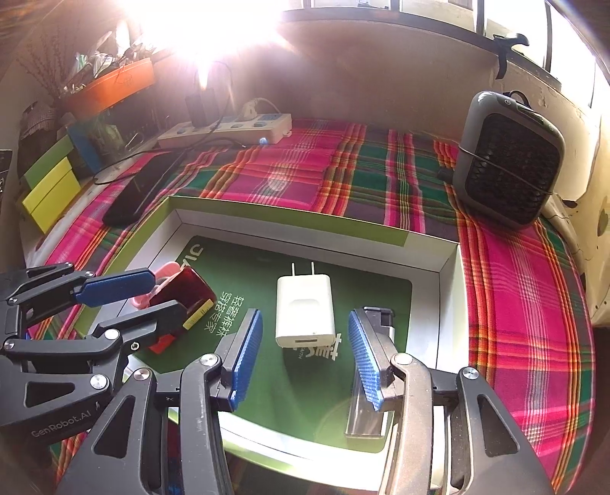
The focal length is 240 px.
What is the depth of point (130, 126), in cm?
37.9
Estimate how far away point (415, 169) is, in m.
0.260
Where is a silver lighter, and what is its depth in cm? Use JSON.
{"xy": [365, 419], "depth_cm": 9.7}
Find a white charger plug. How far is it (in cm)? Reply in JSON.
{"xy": [304, 310], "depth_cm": 12.8}
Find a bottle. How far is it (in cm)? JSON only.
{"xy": [183, 293], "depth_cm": 13.4}
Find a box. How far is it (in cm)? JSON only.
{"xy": [290, 215], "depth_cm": 16.3}
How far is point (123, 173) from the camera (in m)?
0.330
